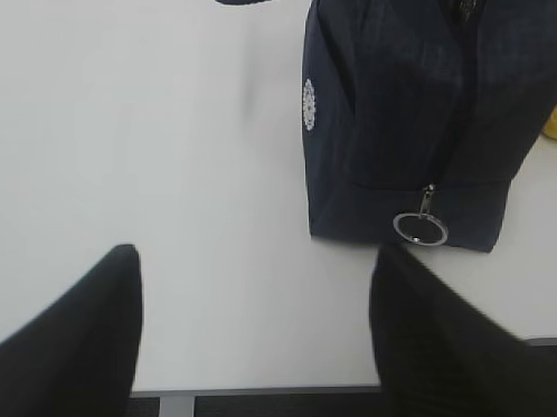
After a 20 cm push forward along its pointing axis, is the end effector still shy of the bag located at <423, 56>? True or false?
False.

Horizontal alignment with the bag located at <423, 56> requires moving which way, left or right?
right

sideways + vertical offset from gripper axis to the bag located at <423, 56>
Right by 7.2 cm / up by 2.1 cm.

